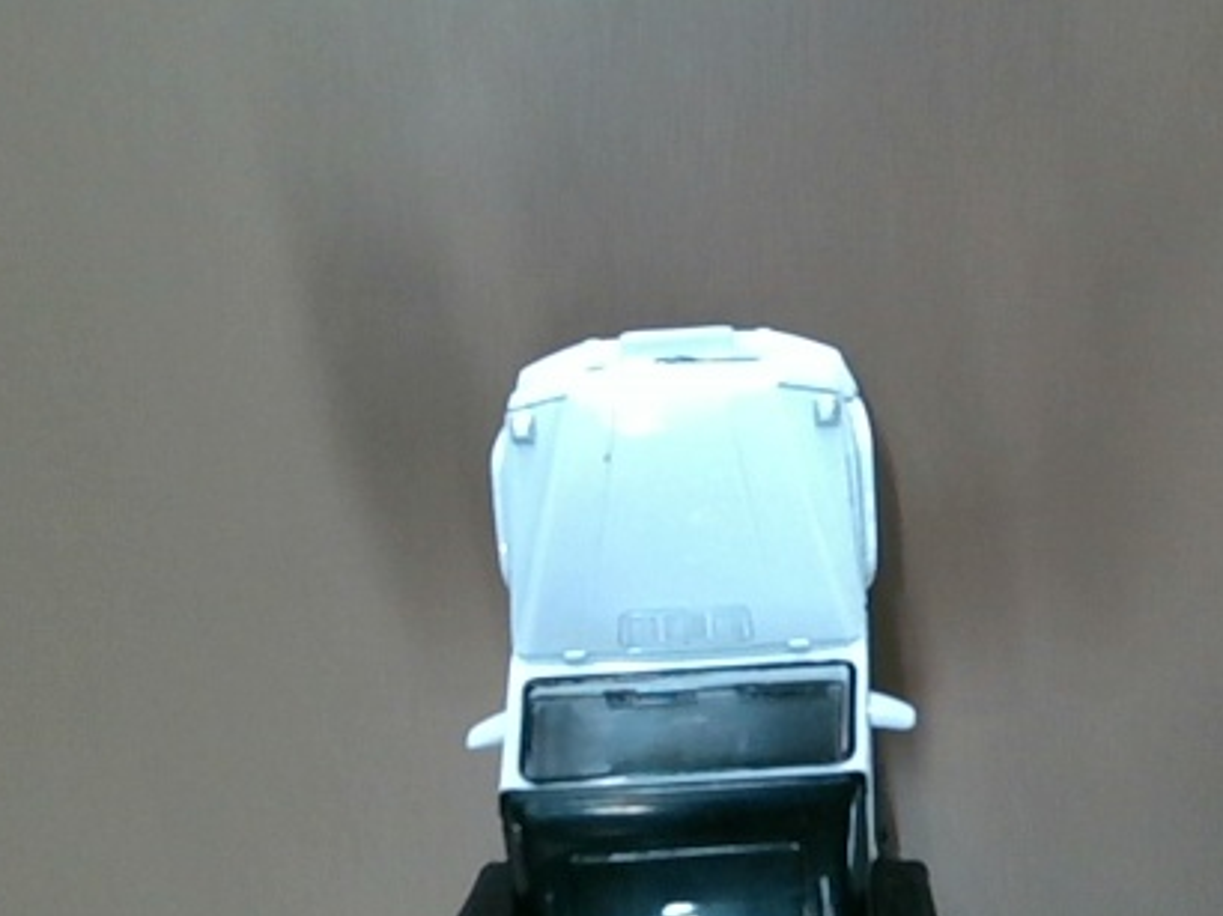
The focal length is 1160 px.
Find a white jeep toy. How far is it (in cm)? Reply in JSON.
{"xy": [690, 580], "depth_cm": 15.0}
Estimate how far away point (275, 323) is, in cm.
17.1
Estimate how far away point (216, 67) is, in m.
0.17
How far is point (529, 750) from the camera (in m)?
0.14
